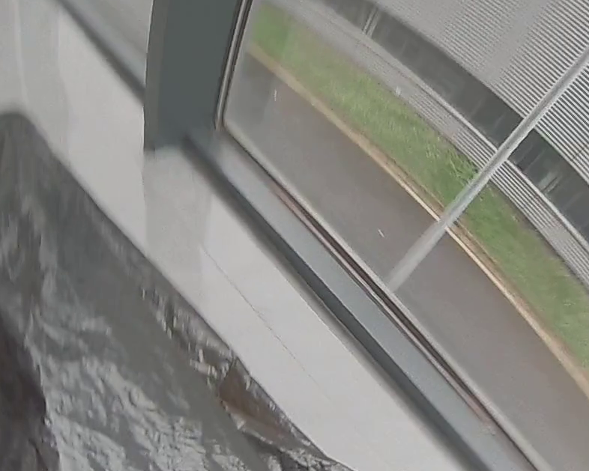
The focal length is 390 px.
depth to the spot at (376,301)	707 millimeters.
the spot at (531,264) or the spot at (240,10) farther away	The spot at (240,10).
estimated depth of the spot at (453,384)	637 millimeters.
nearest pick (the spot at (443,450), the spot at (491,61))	The spot at (491,61).
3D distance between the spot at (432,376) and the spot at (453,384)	48 millimeters.
